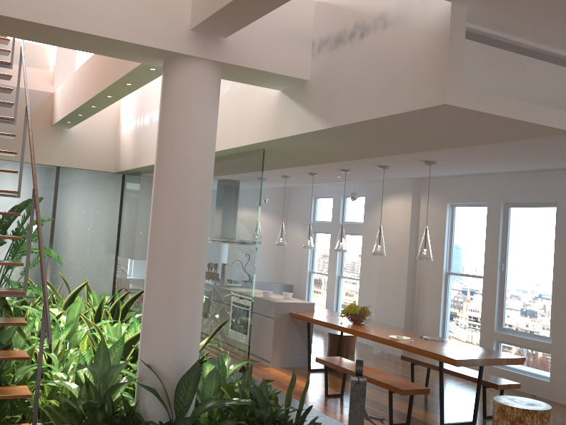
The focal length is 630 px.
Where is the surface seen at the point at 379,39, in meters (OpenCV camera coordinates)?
(0.48, -0.85, 3.15)

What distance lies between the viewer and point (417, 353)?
20.2ft

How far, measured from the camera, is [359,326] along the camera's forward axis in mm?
7360

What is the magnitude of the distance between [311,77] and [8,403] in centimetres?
268

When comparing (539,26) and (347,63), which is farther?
(347,63)

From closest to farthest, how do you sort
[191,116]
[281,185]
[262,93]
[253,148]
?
[191,116]
[262,93]
[253,148]
[281,185]

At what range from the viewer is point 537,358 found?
7882 mm

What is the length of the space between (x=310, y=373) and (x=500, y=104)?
5.69 m

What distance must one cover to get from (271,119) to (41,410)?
2286 mm

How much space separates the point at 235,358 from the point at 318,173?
412 cm

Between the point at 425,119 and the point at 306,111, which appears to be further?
the point at 306,111

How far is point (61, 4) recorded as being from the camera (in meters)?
3.00

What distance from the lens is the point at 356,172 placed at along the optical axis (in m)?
7.82

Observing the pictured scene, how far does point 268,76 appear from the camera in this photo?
12.1ft

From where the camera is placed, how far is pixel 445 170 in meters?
7.07

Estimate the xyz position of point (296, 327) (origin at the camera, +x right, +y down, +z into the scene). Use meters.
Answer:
(0.18, 1.49, 8.26)

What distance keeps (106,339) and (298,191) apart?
8.29 metres

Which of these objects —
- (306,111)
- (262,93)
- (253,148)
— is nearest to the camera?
(306,111)

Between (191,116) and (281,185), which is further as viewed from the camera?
(281,185)

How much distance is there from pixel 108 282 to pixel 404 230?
183 inches

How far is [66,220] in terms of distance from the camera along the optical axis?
7224 millimetres

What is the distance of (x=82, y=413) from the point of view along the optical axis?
3.30 m

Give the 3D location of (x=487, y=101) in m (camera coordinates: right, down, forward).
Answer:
(0.90, -0.49, 2.84)
